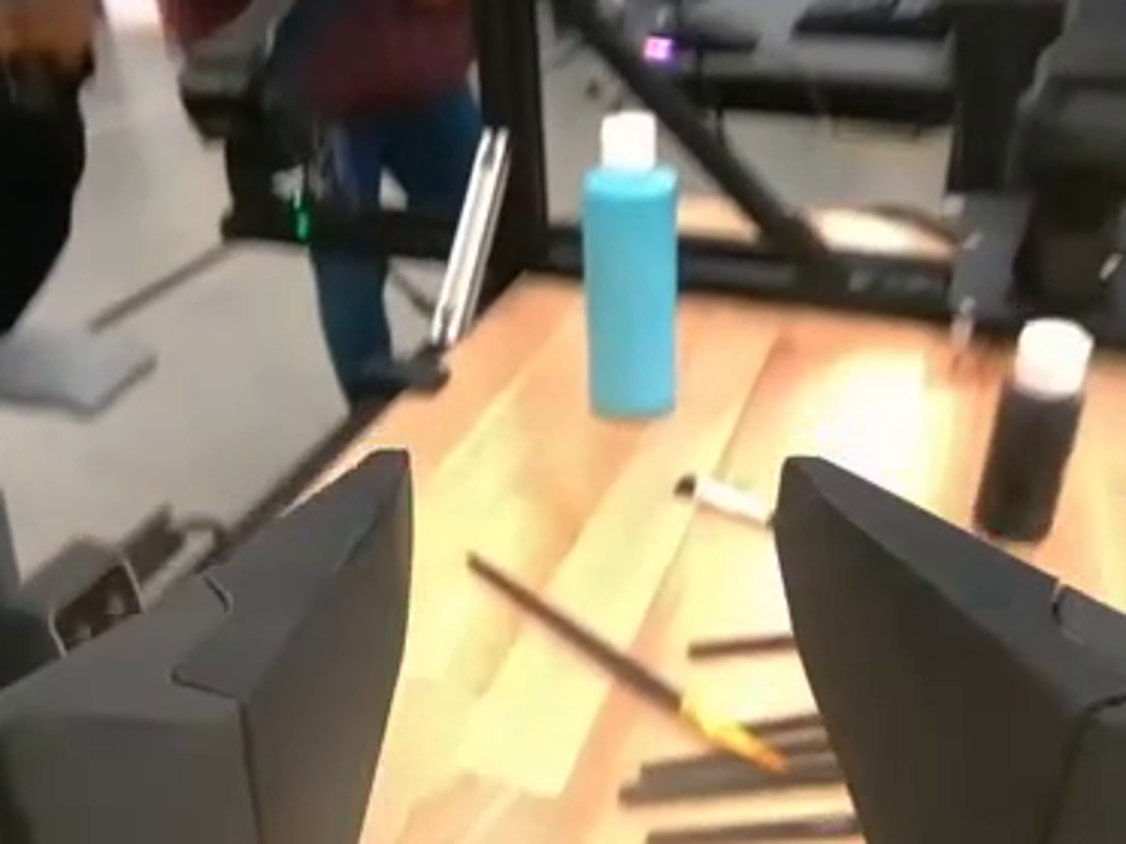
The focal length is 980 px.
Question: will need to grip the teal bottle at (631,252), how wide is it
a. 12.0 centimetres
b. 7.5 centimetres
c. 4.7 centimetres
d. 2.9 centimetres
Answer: c

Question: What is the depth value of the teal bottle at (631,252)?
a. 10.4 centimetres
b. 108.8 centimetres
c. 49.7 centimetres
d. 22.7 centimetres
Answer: c

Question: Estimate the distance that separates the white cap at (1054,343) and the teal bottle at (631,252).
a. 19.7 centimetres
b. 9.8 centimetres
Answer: a

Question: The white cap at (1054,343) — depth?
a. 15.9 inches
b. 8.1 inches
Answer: a

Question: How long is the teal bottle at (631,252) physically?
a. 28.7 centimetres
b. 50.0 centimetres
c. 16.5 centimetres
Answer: c

